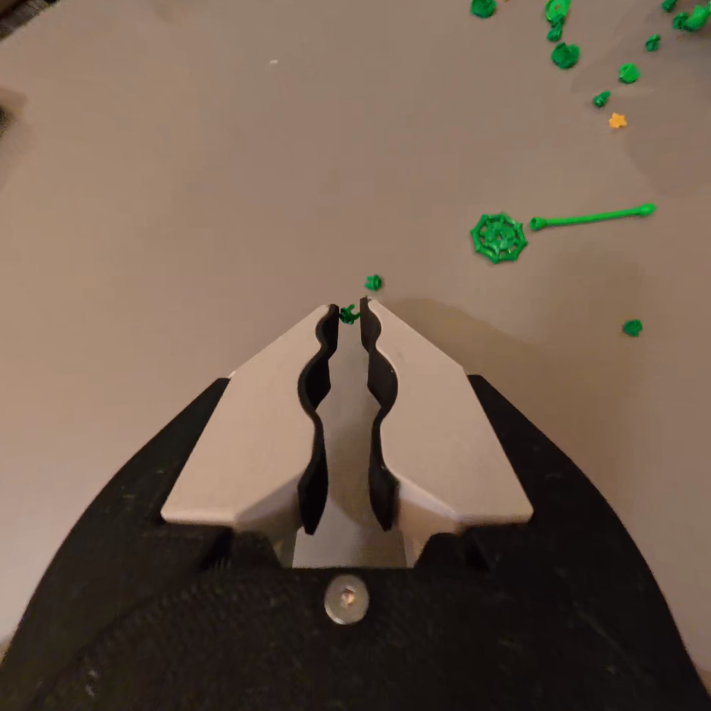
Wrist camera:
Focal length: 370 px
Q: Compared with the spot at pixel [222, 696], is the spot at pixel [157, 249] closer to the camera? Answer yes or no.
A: no
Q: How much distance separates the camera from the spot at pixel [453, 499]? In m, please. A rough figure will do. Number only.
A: 0.07
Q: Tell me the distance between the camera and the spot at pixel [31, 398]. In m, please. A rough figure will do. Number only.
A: 0.17
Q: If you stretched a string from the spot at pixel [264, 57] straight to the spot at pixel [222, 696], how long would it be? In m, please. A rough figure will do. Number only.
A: 0.28
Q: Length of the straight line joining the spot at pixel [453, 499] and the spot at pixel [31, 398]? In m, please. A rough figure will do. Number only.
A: 0.19
